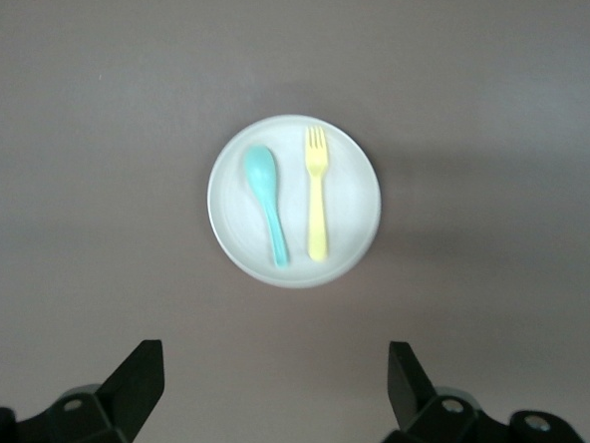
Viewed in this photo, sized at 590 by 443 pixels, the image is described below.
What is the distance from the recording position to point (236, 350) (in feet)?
1.66

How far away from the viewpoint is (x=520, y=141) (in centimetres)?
43.4

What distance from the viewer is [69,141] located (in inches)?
18.19

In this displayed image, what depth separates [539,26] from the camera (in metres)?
0.41

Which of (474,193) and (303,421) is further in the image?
(303,421)

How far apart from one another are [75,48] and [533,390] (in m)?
0.70

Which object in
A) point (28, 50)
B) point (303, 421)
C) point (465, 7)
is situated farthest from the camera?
point (303, 421)

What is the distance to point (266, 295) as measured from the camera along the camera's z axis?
0.49 metres

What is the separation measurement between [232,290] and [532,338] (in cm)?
38.4

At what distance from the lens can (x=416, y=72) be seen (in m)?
0.43

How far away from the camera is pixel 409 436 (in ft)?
0.28

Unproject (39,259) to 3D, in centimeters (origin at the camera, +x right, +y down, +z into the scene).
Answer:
(-32.8, 4.9, 49.6)

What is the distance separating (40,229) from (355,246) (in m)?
0.39

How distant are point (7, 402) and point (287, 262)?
17.55 inches

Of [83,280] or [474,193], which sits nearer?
[474,193]

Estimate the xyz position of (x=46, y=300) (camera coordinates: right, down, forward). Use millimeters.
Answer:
(-326, 104, 506)

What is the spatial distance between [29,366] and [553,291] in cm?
69.2

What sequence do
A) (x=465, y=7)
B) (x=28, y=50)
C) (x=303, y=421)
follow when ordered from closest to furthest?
(x=465, y=7) → (x=28, y=50) → (x=303, y=421)

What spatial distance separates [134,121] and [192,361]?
12.34 inches

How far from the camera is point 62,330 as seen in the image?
0.51 meters

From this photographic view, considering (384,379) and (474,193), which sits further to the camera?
(384,379)

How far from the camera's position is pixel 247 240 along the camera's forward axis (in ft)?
1.54

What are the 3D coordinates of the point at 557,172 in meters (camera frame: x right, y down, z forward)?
(0.303, -0.057, 0.438)
